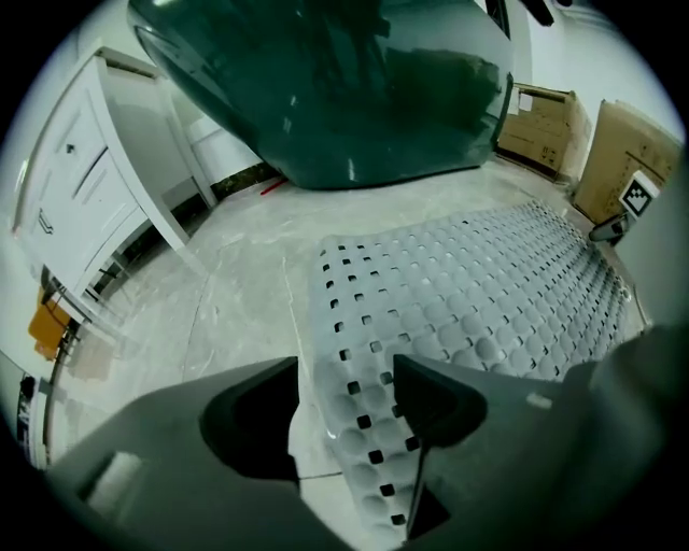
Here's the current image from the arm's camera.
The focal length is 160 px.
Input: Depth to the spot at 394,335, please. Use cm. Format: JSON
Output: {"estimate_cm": 13.5}
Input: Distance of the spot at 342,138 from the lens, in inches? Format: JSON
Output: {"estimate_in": 10.1}
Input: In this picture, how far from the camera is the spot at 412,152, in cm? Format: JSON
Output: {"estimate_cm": 29.5}
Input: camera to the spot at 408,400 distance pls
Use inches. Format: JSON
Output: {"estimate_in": 2.8}
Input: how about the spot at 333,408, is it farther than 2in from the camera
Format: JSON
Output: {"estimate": true}
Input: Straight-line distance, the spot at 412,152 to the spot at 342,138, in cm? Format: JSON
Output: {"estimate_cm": 16.0}
